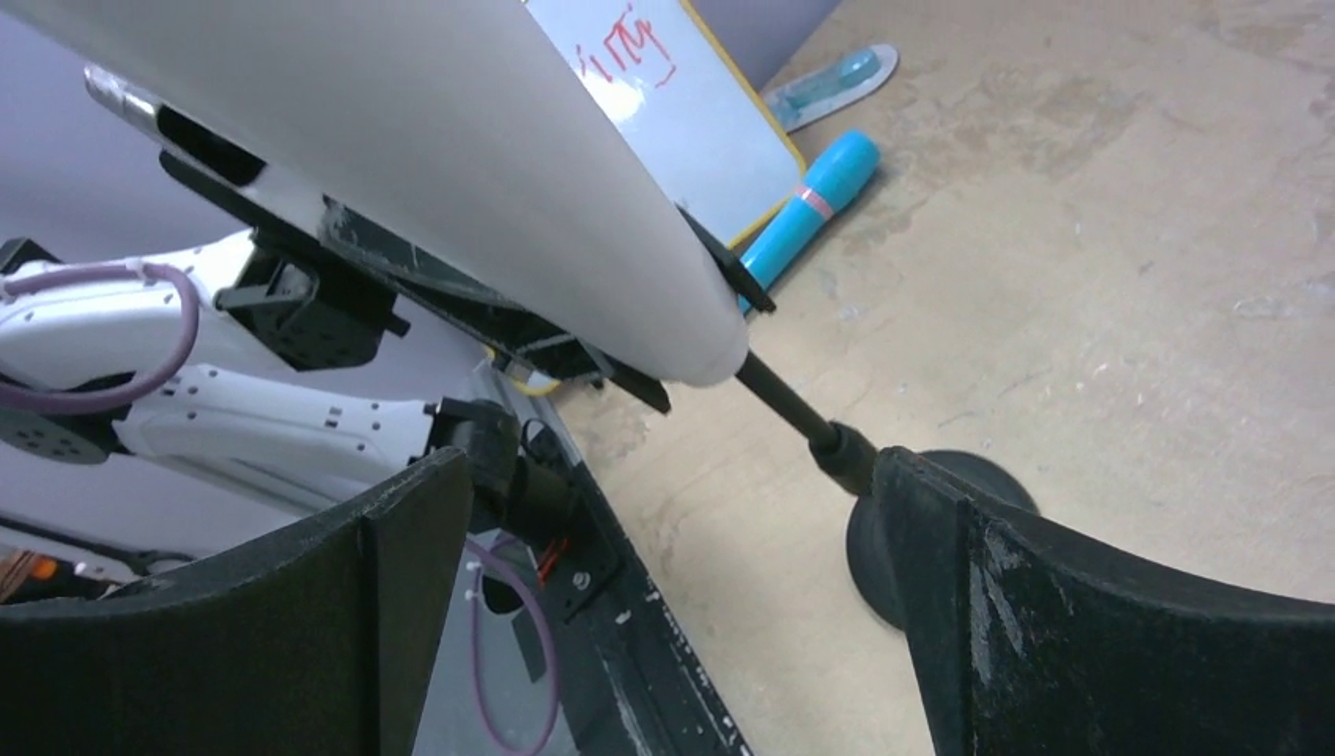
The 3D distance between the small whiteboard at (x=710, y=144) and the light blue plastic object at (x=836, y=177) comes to 11 centimetres.
